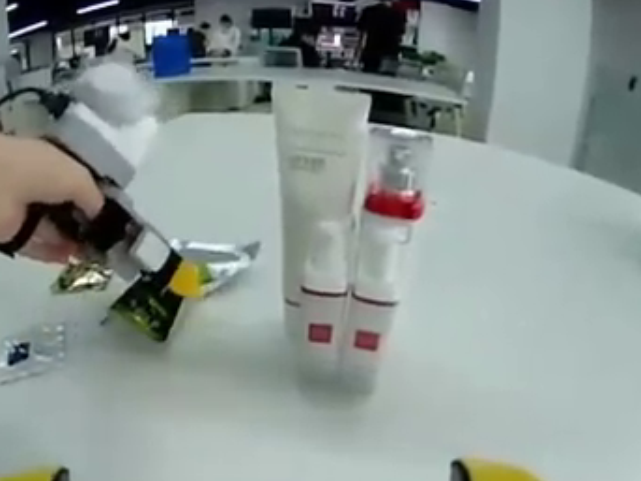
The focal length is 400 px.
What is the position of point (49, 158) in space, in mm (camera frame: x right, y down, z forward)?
(-153, -54, 184)

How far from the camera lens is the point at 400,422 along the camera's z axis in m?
0.238

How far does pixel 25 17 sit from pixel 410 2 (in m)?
5.357

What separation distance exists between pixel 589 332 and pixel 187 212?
0.507m

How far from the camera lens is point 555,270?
0.445 meters

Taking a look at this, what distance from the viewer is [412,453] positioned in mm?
216

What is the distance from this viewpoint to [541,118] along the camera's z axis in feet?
7.595

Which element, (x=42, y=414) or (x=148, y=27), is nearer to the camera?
(x=42, y=414)

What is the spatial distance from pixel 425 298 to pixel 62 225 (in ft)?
1.042

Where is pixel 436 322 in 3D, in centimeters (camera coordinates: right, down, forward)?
(10.5, 7.0, 33.6)

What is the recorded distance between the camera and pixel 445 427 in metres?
0.235

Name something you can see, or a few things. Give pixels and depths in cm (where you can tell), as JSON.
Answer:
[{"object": "tiny clear packet", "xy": [32, 350]}, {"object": "white tube", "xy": [320, 204], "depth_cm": 25.1}, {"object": "clear pump bottle", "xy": [382, 251]}]

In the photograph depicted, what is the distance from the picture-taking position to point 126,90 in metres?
0.220

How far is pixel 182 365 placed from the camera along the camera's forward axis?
265 millimetres

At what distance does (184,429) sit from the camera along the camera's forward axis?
21.7 centimetres

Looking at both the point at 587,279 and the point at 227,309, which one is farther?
the point at 587,279

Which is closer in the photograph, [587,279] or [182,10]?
[587,279]

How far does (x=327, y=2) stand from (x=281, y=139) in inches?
197.55
